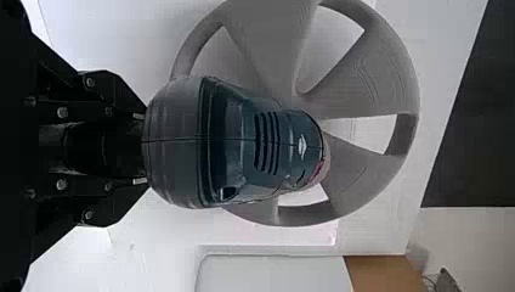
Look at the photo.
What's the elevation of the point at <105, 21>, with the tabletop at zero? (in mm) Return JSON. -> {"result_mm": 0}
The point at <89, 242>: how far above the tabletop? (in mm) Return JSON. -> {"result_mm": 44}
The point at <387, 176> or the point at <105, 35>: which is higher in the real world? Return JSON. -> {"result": "point at <387, 176>"}
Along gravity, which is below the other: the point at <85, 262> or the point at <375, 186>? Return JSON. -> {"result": "point at <85, 262>"}
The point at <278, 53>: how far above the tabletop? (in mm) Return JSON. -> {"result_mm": 67}
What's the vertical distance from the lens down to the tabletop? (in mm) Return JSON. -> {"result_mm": 352}
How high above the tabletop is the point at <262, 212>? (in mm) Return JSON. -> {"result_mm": 67}
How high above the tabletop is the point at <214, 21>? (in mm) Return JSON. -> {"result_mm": 48}
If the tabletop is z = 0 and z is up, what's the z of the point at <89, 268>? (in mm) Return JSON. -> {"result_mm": 59}
